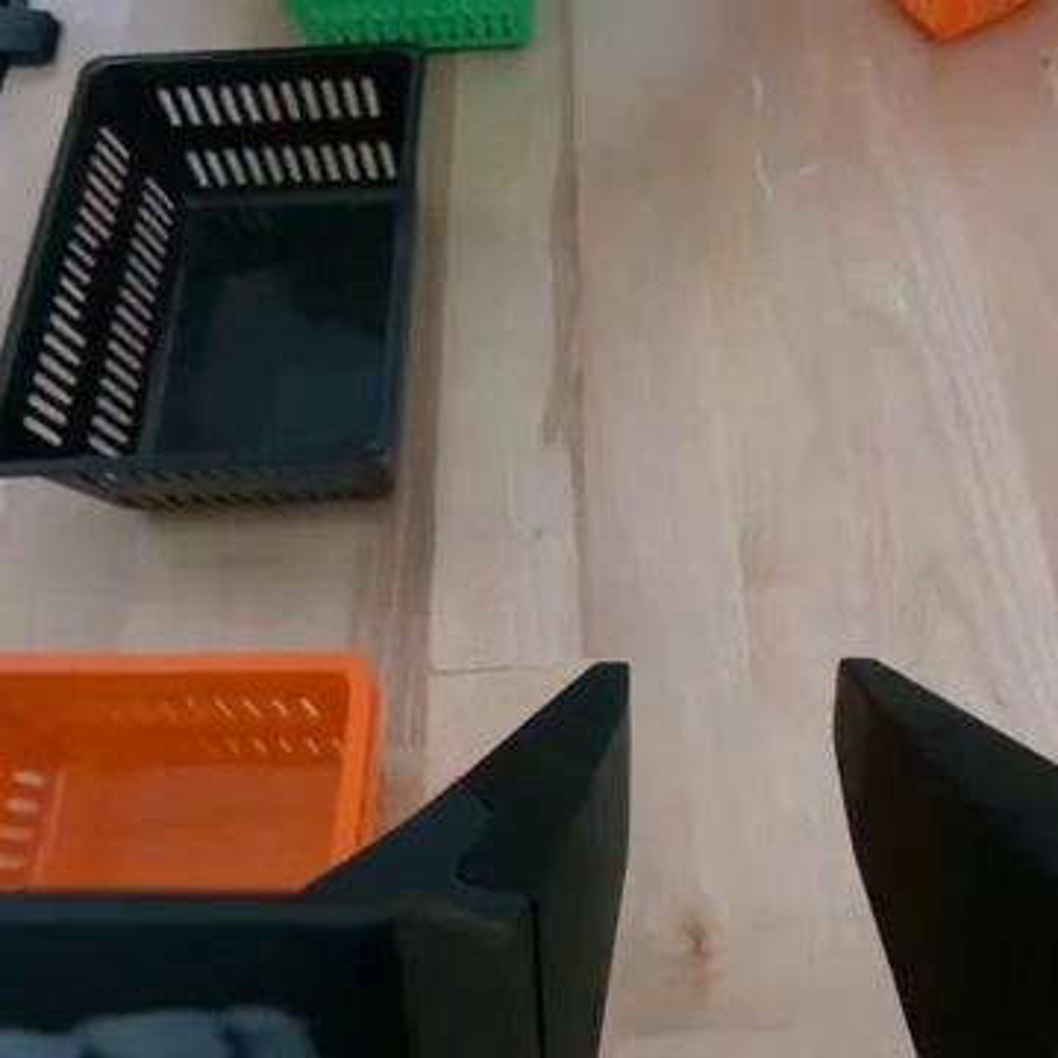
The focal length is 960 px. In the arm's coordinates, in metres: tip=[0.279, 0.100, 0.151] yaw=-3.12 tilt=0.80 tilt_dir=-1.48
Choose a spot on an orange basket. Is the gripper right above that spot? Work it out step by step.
Orange basket: pixel (57, 774)
Where the gripper would land: (724, 858)
Offset right in the image: about -0.180 m
Offset up in the image: about 0.021 m
Image right, in the arm's axes = (cos(yaw), sin(yaw)) = (cos(-3.12), sin(-3.12)) = (-1.000, -0.022)
Image up, in the arm's axes = (-sin(yaw), cos(yaw)) = (0.022, -1.000)
Move = offset right * image right + offset up * image up = -0.180 * (-1.000, -0.022) + 0.021 * (0.022, -1.000) = (0.180, -0.017) m
Target = tip + move = (0.279, 0.100) + (0.180, -0.017) = (0.459, 0.083) m
Length of the move = sqrt(0.180^2 + (-0.017)^2) = 0.181 m
Lined up (within 0.02 m)? 0.181 >= 0.02, so no
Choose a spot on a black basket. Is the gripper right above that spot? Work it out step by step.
Black basket: pixel (201, 371)
Where the gripper would land: (724, 858)
Offset right in the image: about -0.170 m
Offset up in the image: about 0.157 m
Image right, in the arm's axes = (cos(yaw), sin(yaw)) = (cos(-3.12), sin(-3.12)) = (-1.000, -0.022)
Image up, in the arm's axes = (-sin(yaw), cos(yaw)) = (0.022, -1.000)
Move = offset right * image right + offset up * image up = -0.170 * (-1.000, -0.022) + 0.157 * (0.022, -1.000) = (0.173, -0.153) m
Target = tip + move = (0.279, 0.100) + (0.173, -0.153) = (0.452, -0.053) m
Length of the move = sqrt(0.173^2 + (-0.153)^2) = 0.231 m
Lined up (within 0.02 m)? 0.231 >= 0.02, so no
